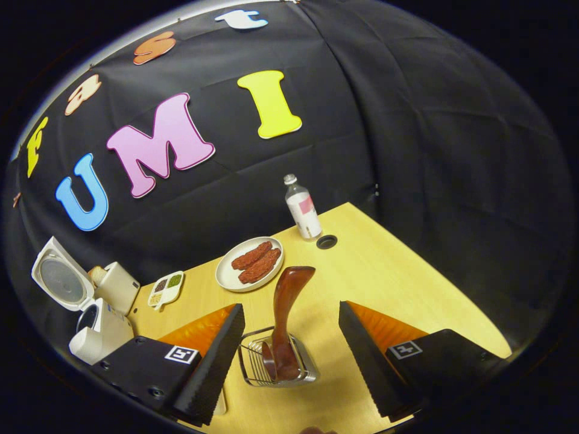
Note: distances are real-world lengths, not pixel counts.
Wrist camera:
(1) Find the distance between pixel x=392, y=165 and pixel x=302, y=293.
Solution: Approximately 63.9 cm
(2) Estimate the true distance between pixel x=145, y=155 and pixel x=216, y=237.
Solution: Approximately 43.4 cm
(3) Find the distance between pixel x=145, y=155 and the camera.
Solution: Approximately 48.7 cm
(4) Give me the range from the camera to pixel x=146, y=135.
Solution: Approximately 46.0 cm
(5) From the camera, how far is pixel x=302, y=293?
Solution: Approximately 34.5 cm
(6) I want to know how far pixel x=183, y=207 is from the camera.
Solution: Approximately 60.1 cm
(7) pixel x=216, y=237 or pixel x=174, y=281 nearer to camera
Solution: Pixel x=174, y=281
